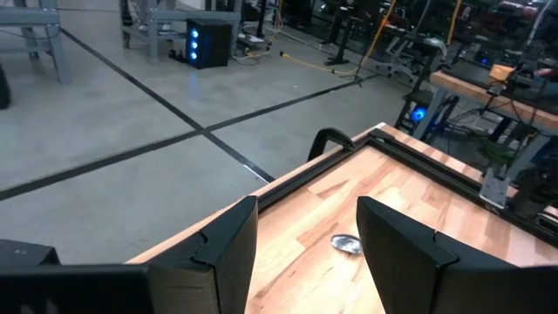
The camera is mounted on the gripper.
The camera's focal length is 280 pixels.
Question: For the shiny bowl at (346, 242), what's the left/right correction for the gripper?
Answer: Right by 9.3 cm.

Question: Report the depth value at the shiny bowl at (346, 242).
Answer: 45.5 cm.

Question: Up or down relative to the camera picture to get the arm pointing at the shiny bowl at (346, 242)?
Answer: Down.

